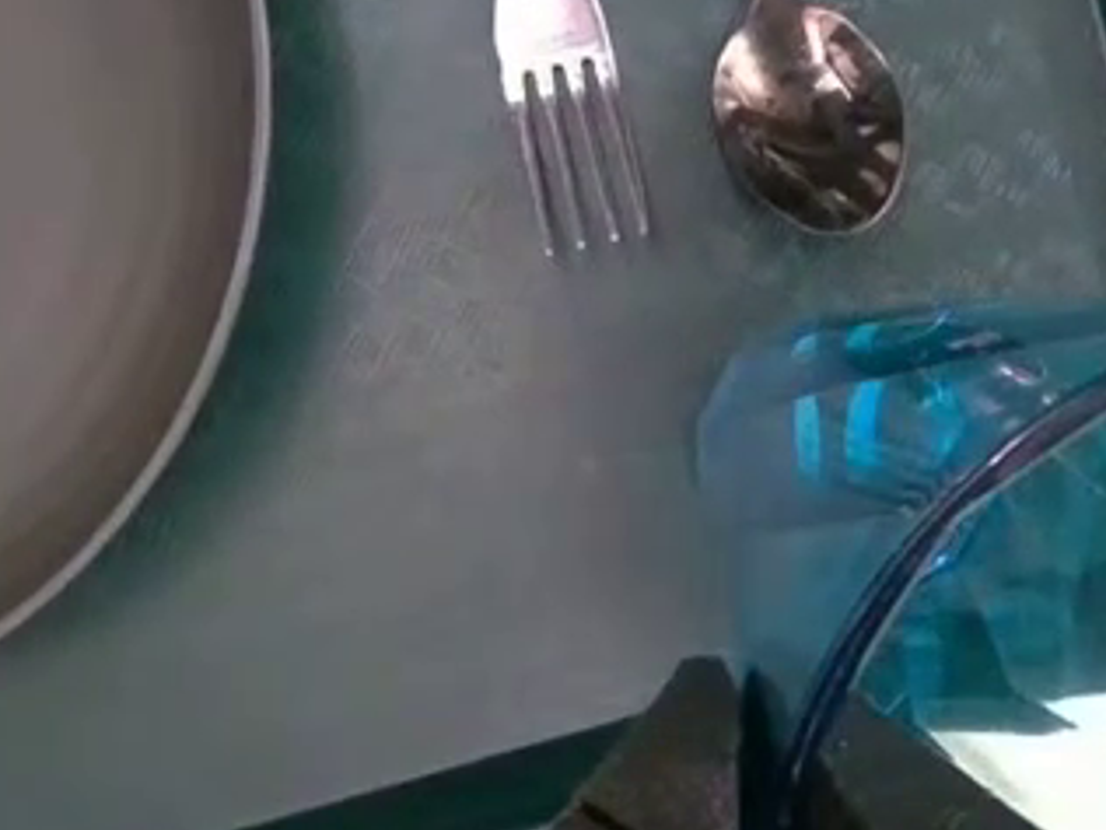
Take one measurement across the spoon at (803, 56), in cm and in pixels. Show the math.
Physical size ≈ 3.4 cm
Edge pixels: (722, 56), (880, 56)
Size in pixels = 880 − 722 = 158 px
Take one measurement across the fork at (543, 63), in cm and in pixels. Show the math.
Physical size ≈ 2.4 cm
Edge pixels: (500, 74), (609, 49)
Size in pixels = √((609 − 500)² + (74 − 49)²) = 112 px
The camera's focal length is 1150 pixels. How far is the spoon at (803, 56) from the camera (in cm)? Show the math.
Depth = focal length × physical size ÷ size in pixels = 1150 × 3.4 ÷ 158 = 24.7 cm
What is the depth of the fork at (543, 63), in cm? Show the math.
Depth = focal length × physical size ÷ size in pixels = 1150 × 2.4 ÷ 112 = 24.6 cm
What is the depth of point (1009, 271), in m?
0.253
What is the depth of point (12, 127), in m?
0.250
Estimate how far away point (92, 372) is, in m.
0.255
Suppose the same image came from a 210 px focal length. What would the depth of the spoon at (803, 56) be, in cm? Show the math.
Depth = focal length × physical size ÷ size in pixels = 210 × 3.4 ÷ 158 = 4.5 cm
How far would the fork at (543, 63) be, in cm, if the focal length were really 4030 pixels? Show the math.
Depth = focal length × physical size ÷ size in pixels = 4030 × 2.4 ÷ 112 = 86.4 cm
